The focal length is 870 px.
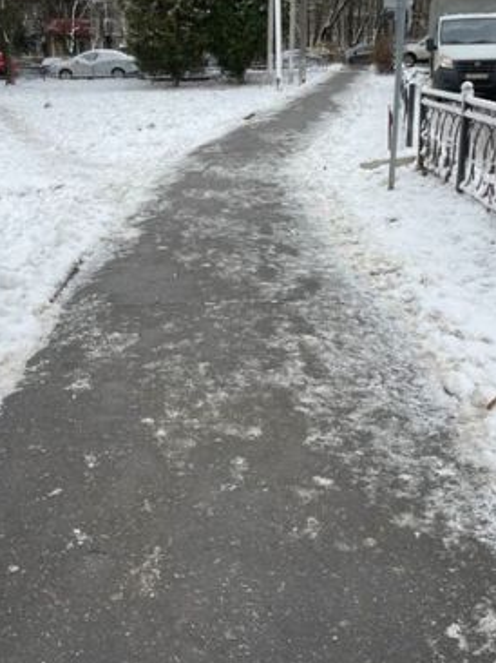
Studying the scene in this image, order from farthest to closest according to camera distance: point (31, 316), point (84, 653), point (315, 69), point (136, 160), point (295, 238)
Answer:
point (315, 69) → point (136, 160) → point (295, 238) → point (31, 316) → point (84, 653)

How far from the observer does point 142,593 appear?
10.6 feet

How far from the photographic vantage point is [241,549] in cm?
352

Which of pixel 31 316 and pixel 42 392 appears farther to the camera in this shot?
pixel 31 316

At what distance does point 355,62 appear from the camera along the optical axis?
52.5 meters

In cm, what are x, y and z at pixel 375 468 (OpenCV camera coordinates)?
(62, 66, 420)

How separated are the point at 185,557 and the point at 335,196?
8.17 m

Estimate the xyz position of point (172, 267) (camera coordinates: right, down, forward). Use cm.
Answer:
(-68, -58, 792)

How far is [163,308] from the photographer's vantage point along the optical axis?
6710mm

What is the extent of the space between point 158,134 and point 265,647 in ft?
53.1

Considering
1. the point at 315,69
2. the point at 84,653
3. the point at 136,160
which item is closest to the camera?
the point at 84,653

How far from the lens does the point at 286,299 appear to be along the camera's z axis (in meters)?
6.91

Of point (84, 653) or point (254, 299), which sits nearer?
point (84, 653)

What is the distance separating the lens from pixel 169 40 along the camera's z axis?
34.4 m

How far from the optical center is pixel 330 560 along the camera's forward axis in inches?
135

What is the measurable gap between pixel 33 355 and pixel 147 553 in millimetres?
2569

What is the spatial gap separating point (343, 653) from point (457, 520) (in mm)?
1028

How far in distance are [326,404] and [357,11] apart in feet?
243

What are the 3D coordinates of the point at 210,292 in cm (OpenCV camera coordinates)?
(-30, -31, 712)

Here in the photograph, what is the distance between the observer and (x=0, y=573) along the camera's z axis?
3390 millimetres

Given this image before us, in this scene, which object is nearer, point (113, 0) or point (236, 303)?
point (236, 303)

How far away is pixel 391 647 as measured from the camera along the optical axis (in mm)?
2935

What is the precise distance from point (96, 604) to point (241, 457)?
1295 mm
